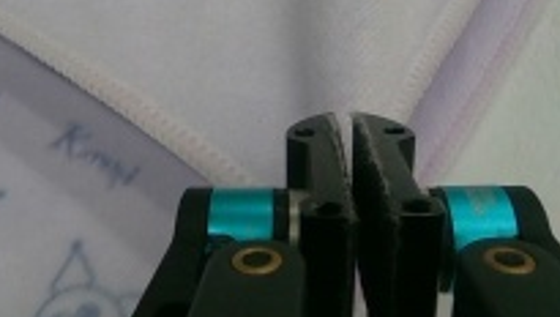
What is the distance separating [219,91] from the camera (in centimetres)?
15.7

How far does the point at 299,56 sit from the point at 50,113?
70 mm

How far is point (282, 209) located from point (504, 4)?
4.81 inches

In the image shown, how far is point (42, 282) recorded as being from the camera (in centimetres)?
13.7

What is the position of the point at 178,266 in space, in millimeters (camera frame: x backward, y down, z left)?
(-77, 14, 13)

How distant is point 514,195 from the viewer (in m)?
0.08

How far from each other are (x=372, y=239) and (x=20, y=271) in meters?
0.09

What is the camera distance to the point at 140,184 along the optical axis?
0.15m

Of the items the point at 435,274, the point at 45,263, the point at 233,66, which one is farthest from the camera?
the point at 233,66

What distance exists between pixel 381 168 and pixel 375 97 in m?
0.06

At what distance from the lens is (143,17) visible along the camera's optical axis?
0.566ft

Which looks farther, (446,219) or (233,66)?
(233,66)

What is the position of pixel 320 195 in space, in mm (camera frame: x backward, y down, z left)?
(-84, 5, -6)

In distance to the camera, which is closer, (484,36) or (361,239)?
(361,239)

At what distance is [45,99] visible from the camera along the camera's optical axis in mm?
167

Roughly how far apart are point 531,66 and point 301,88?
64 mm

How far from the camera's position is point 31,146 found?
0.16 m

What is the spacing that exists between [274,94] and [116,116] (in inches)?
1.75

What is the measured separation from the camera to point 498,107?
0.15 m

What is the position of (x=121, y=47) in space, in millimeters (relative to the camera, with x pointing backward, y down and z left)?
(-168, -31, 45)

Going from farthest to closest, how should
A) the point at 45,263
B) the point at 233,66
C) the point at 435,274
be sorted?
the point at 233,66
the point at 45,263
the point at 435,274

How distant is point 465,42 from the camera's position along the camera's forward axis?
6.51 inches
